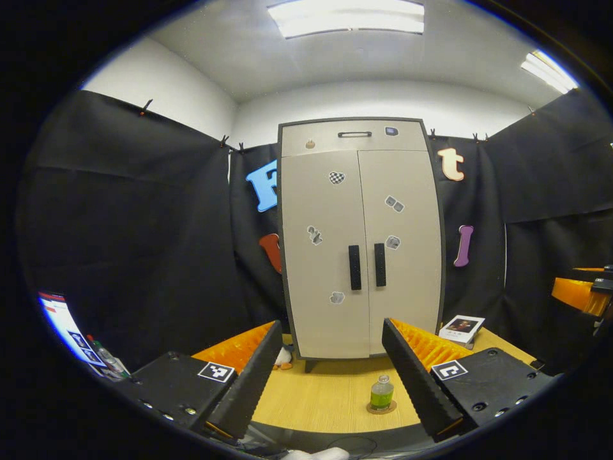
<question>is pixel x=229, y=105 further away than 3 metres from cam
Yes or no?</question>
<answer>No.</answer>
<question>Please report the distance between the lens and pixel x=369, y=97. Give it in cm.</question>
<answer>About 146.0 centimetres.</answer>
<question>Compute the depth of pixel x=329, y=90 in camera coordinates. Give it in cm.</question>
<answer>About 156.1 centimetres.</answer>
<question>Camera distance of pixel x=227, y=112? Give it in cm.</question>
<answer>About 166.8 centimetres.</answer>
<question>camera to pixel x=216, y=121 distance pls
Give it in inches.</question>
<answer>About 60.8 inches.</answer>
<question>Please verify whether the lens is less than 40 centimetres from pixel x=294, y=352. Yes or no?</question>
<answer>No.</answer>
